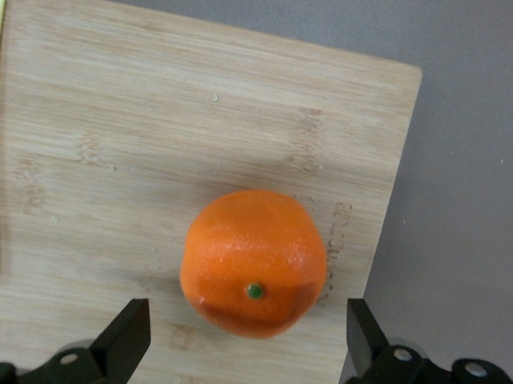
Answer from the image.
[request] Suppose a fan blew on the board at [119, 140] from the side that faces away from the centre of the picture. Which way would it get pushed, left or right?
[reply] right
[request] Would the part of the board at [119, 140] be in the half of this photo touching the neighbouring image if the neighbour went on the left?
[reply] yes
